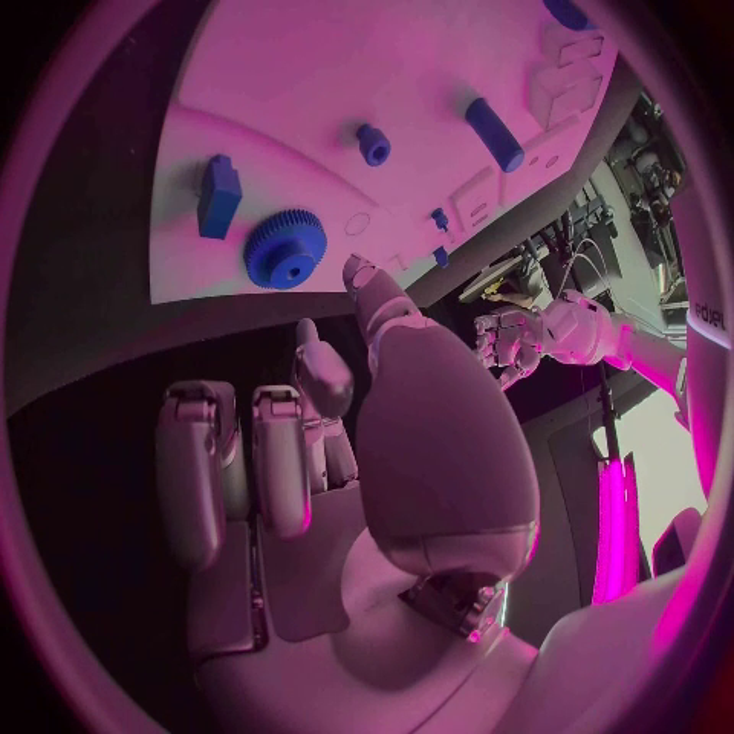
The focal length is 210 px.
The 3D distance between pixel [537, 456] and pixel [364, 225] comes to 98.0 inches.
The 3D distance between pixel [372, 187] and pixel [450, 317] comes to 90.0 inches.
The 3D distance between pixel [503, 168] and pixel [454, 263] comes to 14.6 inches.
